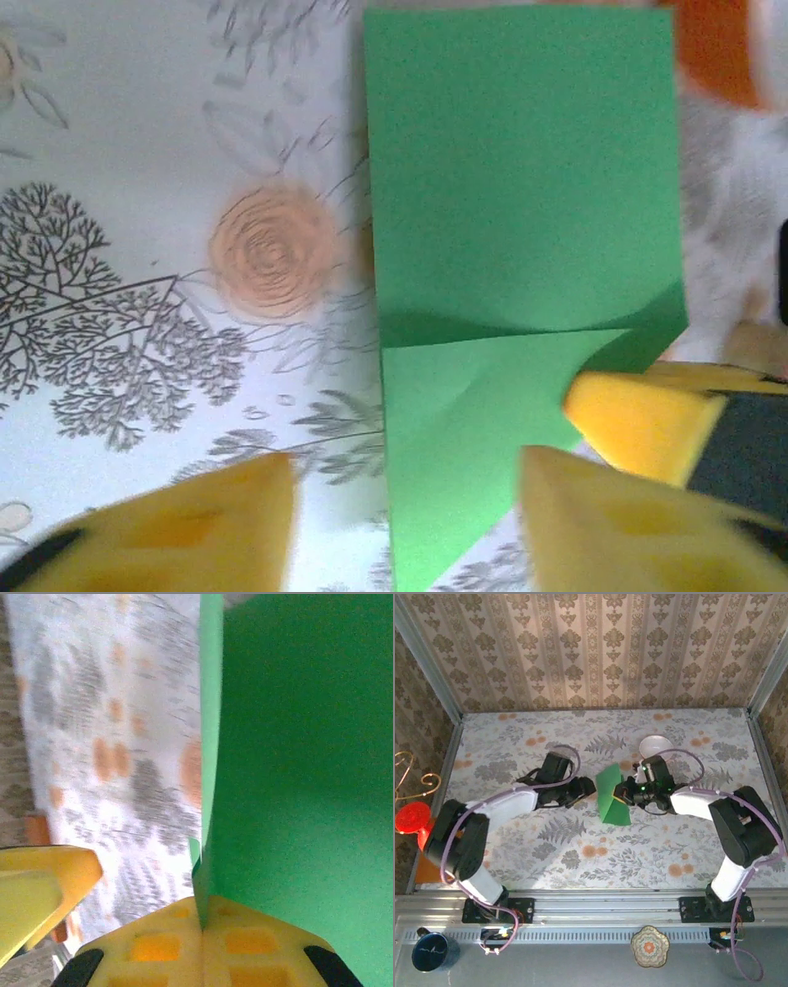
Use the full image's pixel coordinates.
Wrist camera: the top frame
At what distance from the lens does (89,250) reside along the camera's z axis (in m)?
0.114

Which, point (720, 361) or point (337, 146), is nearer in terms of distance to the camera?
point (337, 146)

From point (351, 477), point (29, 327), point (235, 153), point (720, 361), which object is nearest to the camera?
point (29, 327)

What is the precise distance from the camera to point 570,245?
149mm

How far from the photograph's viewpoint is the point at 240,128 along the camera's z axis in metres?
0.132

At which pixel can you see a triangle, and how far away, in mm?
[492, 407], 150 mm

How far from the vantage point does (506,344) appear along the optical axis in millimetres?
149

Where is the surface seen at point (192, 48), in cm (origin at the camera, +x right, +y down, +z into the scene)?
(-5.2, -6.3, 12.1)

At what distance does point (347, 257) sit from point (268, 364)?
0.043 metres

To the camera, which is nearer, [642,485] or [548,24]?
[642,485]

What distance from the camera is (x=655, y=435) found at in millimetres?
129

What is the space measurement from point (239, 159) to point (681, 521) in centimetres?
12.7

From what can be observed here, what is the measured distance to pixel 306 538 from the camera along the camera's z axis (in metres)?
0.169

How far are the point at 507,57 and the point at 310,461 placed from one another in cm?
14.6

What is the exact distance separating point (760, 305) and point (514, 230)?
454 mm

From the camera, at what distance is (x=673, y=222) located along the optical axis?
15.1 cm

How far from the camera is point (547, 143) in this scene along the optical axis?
5.82 inches

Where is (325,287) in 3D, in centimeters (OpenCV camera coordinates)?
(-2.4, -0.3, 15.7)
